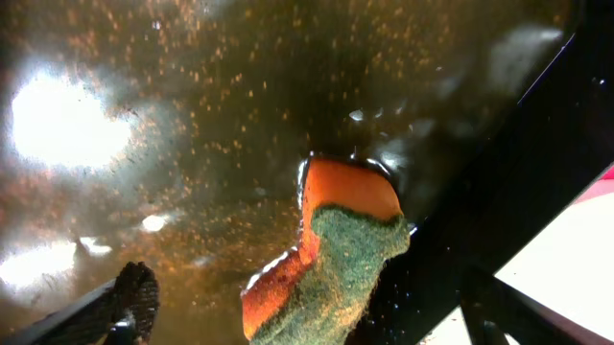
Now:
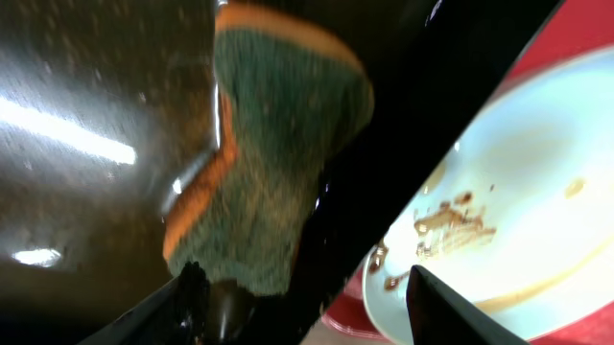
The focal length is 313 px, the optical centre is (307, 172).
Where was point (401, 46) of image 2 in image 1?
[446, 179]
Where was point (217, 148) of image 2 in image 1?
[294, 249]
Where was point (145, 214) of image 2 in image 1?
[224, 294]
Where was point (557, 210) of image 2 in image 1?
[574, 291]
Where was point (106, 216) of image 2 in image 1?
[193, 295]
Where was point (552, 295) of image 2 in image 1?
out of view
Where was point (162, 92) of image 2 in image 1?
[254, 211]
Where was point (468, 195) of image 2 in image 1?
hidden
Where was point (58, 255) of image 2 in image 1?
hidden
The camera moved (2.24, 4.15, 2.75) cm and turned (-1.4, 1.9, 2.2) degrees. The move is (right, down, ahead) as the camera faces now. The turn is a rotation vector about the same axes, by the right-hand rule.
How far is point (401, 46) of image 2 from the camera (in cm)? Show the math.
In image 1: (446, 179)
Lens distortion: small
Without the rotation = (446, 179) rotated by (1.4, -1.9, -2.2) degrees = (434, 166)
Disparity in y = 166 - 46 = 120 px
Pixels from centre = 166 - 172 = -6 px
Depth = (focal length * move down - pixels from centre * move ahead) / disparity = (313 * 4.15 - (-6) * 2.75) / 120 = (1298.95 - (-16.5)) / 120 = 1315.45 / 120 = 11.0 cm
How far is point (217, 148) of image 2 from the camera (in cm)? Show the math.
In image 1: (294, 249)
Lens distortion: small
Without the rotation = (294, 249) rotated by (1.4, -1.9, -2.2) degrees = (287, 242)
Disparity in y = 242 - 148 = 94 px
Pixels from centre = 242 - 172 = 70 px
Depth = (focal length * move down - pixels from centre * move ahead) / disparity = (313 * 4.15 - 70 * 2.75) / 94 = (1298.95 - 192.5) / 94 = 1106.45 / 94 = 11.8 cm
